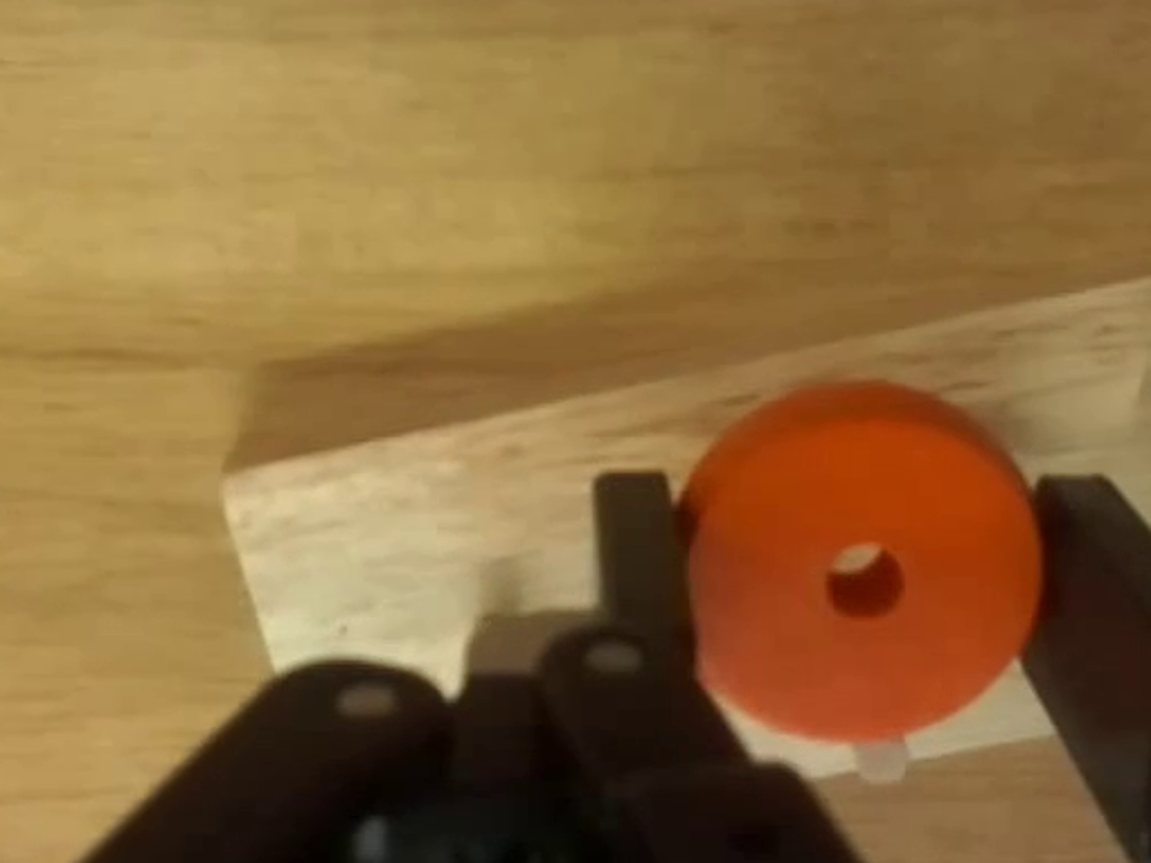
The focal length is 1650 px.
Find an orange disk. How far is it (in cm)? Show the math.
Pixel: (861, 514)
Edges: (844, 386), (885, 737)
Span in the image = √((885 − 844)² + (737 − 386)²) = 353 px
Actual span ≈ 3.4 cm
Depth = focal length × actual span ÷ span in the image = 1650 × 3.4 ÷ 353 = 15.9 cm
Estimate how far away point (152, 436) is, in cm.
19.9
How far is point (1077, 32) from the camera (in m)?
0.182
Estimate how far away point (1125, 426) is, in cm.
18.4
